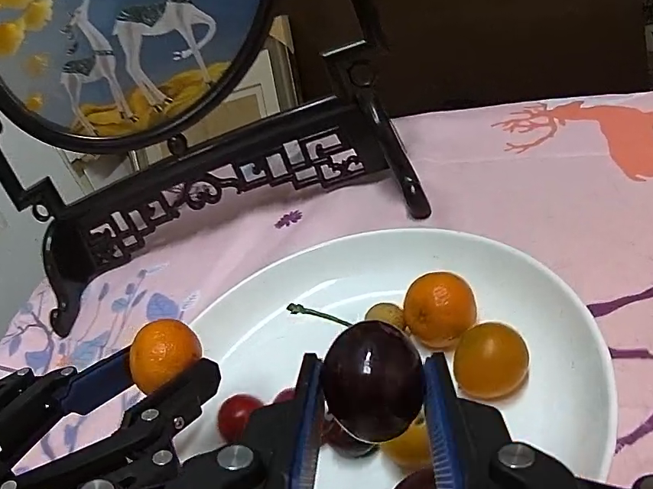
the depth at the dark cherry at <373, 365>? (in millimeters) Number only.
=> 110
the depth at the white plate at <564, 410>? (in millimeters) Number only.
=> 198
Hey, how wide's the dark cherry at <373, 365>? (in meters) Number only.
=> 0.028
